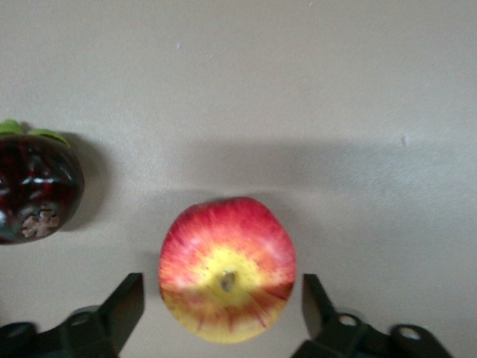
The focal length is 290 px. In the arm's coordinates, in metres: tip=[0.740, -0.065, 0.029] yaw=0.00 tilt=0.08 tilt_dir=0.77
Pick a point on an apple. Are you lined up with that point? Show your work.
Apple: pixel (228, 267)
Spot straight below the gripper: (222, 291)
Error right in the image ≈ 0.003 m
Error up in the image ≈ 0.025 m
Image right, in the arm's axes = (cos(yaw), sin(yaw)) = (cos(0.00), sin(0.00)) = (1.000, 0.000)
Image up, in the arm's axes = (-sin(yaw), cos(yaw)) = (0.000, 1.000)
Move = error right * image right + error up * image up = 0.003 * (1.000, 0.000) + 0.025 * (0.000, 1.000) = (0.003, 0.025) m
Target = tip + move = (0.740, -0.065) + (0.003, 0.025) = (0.743, -0.040) m
Distance to move = sqrt(0.003^2 + 0.025^2) = 0.025 m
Lined up (within 0.02 m)? 0.025 >= 0.02, so no
